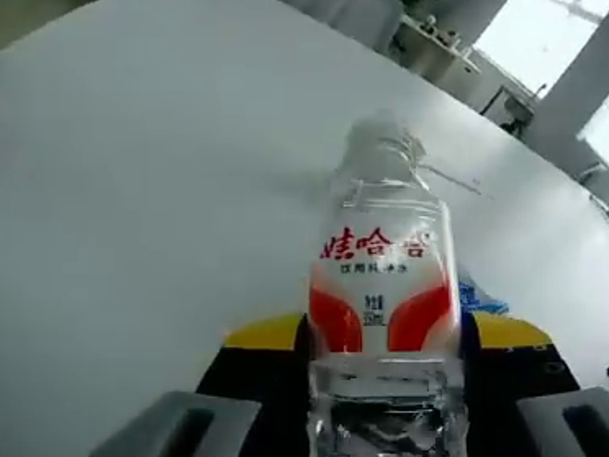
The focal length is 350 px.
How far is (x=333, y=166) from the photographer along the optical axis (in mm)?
385

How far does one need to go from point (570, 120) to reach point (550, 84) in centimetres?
62.1

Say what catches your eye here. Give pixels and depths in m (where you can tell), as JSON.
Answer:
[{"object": "white table", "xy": [131, 185], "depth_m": 0.239}, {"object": "clear water bottle", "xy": [382, 316]}]

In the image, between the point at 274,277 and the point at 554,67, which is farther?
the point at 554,67

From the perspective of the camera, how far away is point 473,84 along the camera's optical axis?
304.8cm

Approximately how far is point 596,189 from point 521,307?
2.43 m

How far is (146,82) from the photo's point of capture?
32.1 centimetres

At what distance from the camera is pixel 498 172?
68.4 cm

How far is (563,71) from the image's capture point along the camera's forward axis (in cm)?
226.5

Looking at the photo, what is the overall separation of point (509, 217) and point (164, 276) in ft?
1.83

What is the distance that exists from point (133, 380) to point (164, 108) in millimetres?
252

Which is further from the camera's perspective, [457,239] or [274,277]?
[457,239]

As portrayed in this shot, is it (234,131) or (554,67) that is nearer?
(234,131)

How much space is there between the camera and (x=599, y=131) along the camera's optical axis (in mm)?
1930

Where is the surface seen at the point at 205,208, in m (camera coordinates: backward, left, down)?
(-0.262, 0.078, -0.013)

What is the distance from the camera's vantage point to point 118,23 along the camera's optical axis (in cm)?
36.6

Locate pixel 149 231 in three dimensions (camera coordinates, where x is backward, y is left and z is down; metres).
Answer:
(-0.225, 0.109, 0.006)

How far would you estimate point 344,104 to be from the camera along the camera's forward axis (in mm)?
523
